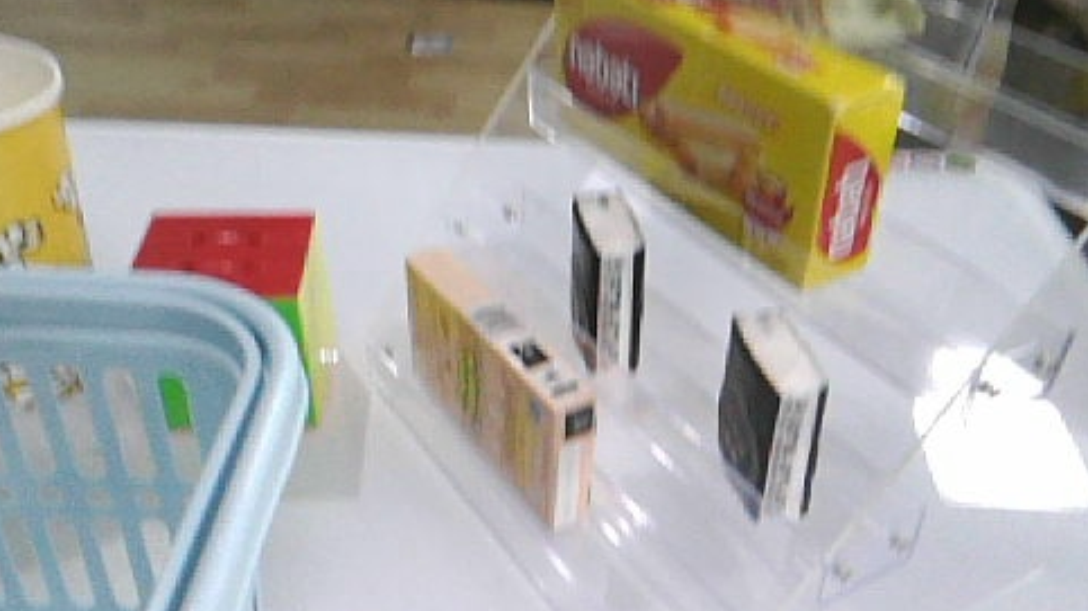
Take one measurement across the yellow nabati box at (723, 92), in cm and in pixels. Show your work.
True span ≈ 8.7 cm
Edges: (674, 197), (762, 12)
Apparent span = √((762 − 674)² + (197 − 12)²) = 205 px
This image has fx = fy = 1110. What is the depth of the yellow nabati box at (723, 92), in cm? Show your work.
Depth = focal length × true span / apparent span = 1110 × 8.7 / 205 = 47.1 cm
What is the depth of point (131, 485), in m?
0.434
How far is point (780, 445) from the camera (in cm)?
43.2
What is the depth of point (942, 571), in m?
0.551
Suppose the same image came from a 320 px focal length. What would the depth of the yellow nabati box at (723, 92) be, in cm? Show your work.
Depth = focal length × true span / apparent span = 320 × 8.7 / 205 = 13.6 cm
